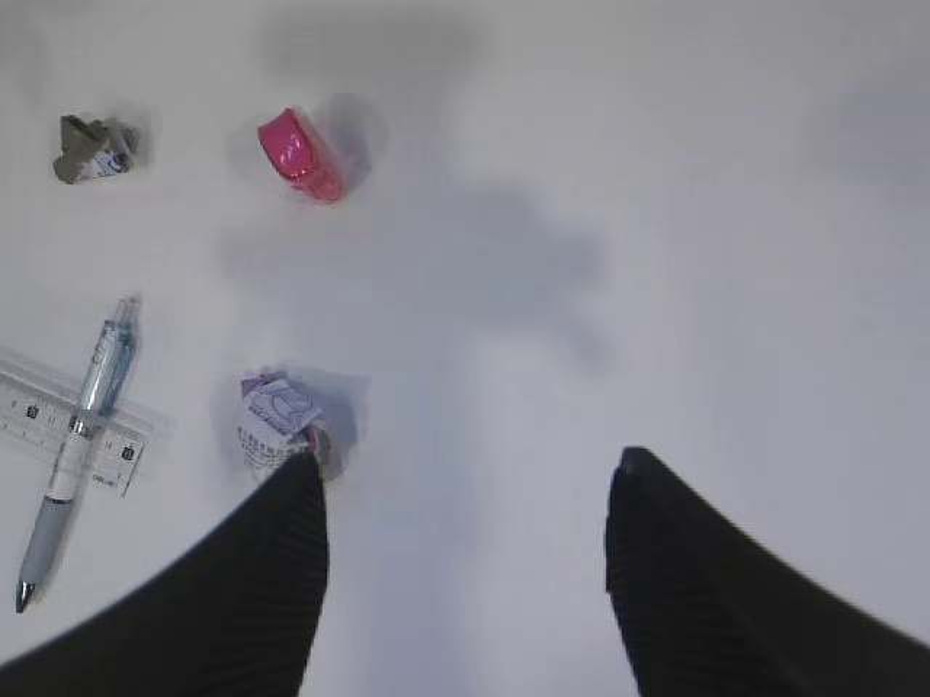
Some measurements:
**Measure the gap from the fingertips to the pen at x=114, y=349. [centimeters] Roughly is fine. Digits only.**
26

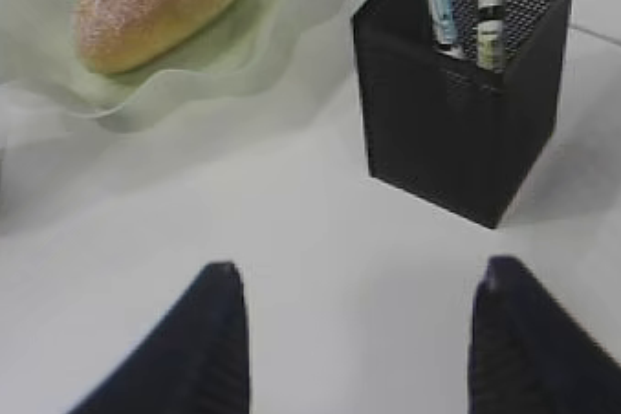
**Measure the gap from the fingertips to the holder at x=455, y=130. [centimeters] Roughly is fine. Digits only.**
27

